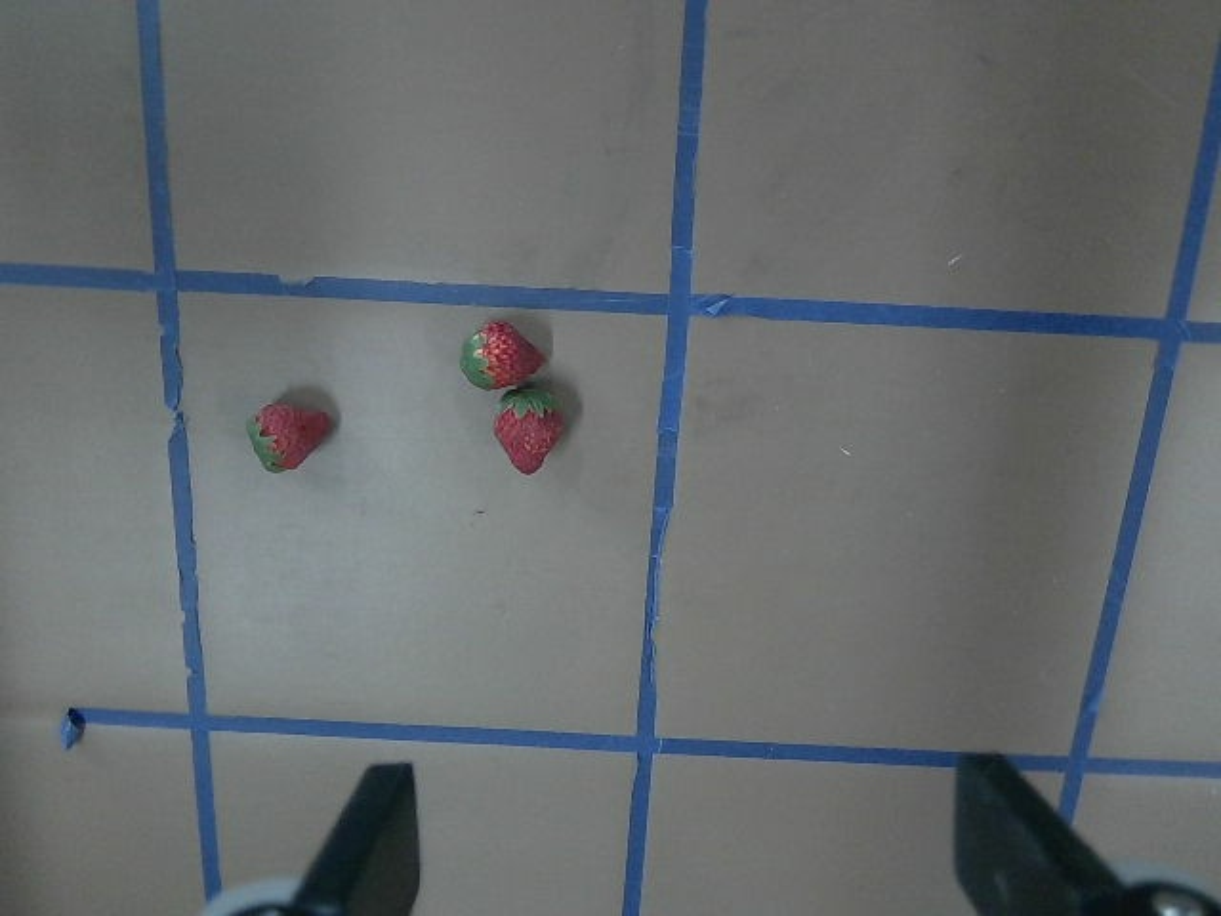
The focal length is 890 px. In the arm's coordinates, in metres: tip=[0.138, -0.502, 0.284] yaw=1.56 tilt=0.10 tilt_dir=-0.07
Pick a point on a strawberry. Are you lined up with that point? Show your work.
Strawberry: pixel (527, 418)
Spot straight below the gripper: (645, 462)
Error right in the picture ~ -0.054 m
Error up in the picture ~ 0.028 m
Picture right, in the arm's axes = (cos(yaw), sin(yaw)) = (cos(1.56), sin(1.56)) = (0.011, 1.000)
Picture up, in the arm's axes = (-sin(yaw), cos(yaw)) = (-1.000, 0.011)
Move = error right * picture right + error up * picture up = -0.054 * (0.011, 1.000) + 0.028 * (-1.000, 0.011) = (-0.029, -0.054) m
Target = tip + move = (0.138, -0.502) + (-0.029, -0.054) = (0.109, -0.556) m
Length of the move = sqrt((-0.029)**2 + (-0.054)**2) = 0.061 m
Lined up (within 0.02 m)? 0.061 >= 0.02, so no
